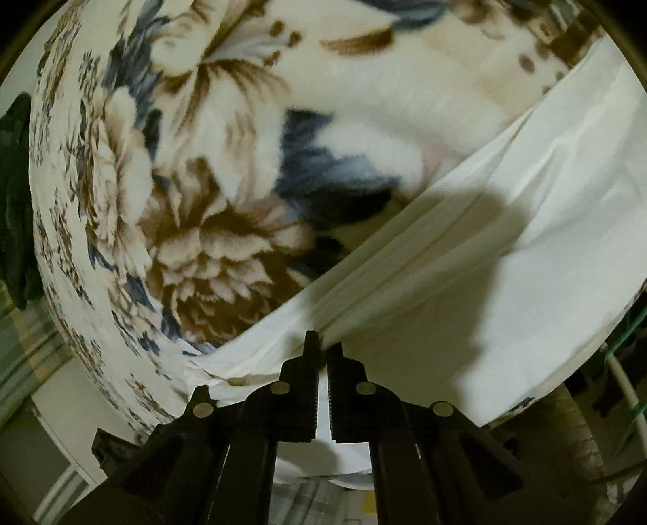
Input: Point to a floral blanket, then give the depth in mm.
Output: x=194, y=170, 125 millimeters
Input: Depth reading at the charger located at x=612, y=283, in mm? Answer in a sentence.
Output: This photo doesn't show any charger.
